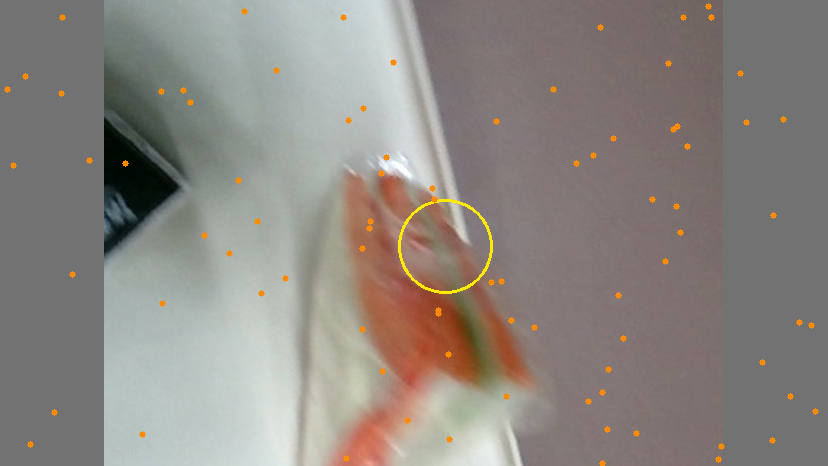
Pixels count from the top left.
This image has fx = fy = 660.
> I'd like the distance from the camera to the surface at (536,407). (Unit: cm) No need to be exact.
about 31 centimeters
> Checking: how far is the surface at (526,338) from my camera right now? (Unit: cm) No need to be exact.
about 31 centimeters
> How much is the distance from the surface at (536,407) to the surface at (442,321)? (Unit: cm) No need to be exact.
about 8 centimeters
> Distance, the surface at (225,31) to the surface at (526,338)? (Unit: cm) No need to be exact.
about 18 centimeters
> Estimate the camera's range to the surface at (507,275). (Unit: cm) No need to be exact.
about 30 centimeters
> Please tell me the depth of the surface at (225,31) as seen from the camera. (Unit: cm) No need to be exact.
about 27 centimeters
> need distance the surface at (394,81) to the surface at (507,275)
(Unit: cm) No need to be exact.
about 10 centimeters
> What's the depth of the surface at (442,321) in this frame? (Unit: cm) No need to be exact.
about 27 centimeters
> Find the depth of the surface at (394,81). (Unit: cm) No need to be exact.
about 28 centimeters
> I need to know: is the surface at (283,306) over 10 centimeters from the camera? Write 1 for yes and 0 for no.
1
